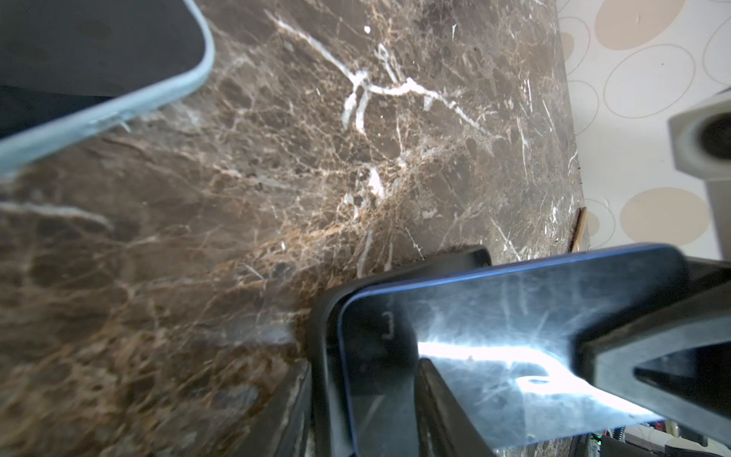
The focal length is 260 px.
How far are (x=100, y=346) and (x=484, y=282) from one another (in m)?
0.12

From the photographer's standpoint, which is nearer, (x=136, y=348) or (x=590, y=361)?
(x=136, y=348)

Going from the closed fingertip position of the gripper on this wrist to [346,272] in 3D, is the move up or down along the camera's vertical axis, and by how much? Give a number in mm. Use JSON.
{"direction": "up", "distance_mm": 32}

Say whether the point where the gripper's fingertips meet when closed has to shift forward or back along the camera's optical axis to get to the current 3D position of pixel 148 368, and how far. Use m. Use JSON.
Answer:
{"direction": "back", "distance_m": 0.024}

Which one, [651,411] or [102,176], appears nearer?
[102,176]

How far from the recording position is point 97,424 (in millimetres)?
64

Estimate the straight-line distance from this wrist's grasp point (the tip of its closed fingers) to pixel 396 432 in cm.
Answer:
2.7

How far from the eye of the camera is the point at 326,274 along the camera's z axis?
0.11 meters

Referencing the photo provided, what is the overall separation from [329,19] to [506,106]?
21.2cm

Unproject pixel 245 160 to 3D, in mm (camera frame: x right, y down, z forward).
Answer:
(-41, -22, 91)

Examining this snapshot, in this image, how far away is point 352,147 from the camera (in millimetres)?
123

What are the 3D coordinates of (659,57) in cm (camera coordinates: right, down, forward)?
(49.1, -26.3, 42.2)

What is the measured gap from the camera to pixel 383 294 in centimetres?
9.5

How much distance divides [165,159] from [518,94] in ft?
1.09

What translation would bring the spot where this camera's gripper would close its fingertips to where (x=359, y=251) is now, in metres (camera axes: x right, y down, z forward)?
(0.000, -0.040, 0.027)

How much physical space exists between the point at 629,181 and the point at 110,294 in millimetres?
709

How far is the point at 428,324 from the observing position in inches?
3.90

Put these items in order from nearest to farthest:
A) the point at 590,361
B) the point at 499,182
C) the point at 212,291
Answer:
the point at 212,291
the point at 590,361
the point at 499,182

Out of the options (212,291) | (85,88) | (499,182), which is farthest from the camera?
(499,182)

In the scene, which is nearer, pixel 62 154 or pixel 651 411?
pixel 62 154

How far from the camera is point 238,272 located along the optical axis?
0.09 meters

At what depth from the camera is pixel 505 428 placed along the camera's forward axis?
106 millimetres

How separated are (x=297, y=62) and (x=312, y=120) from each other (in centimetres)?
2.3

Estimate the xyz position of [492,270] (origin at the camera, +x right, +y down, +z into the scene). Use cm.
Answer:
(5.2, 1.6, 10.2)

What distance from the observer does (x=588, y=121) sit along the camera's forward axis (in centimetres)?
50.1

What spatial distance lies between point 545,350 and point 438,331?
0.05 metres

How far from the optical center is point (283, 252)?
9.7cm
